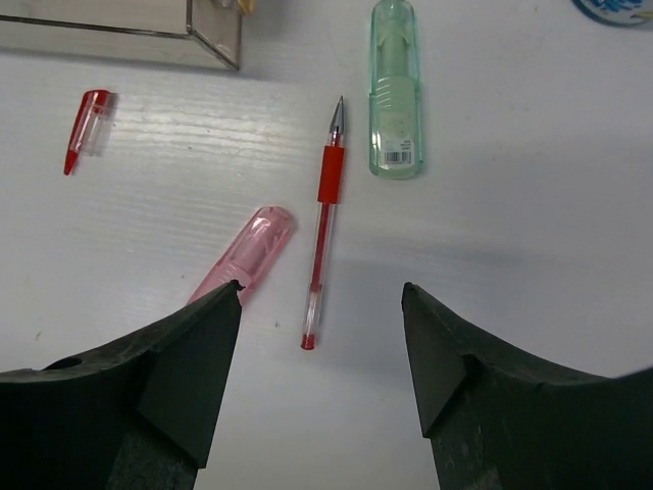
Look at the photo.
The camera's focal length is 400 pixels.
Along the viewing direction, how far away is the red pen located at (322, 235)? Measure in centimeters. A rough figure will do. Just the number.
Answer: 22
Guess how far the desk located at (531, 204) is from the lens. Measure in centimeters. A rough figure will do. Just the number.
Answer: 21
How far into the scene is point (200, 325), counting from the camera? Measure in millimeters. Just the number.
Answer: 108
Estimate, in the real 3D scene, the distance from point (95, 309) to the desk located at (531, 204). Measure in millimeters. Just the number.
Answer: 253
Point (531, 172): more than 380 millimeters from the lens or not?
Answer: No
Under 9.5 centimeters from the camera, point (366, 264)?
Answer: No
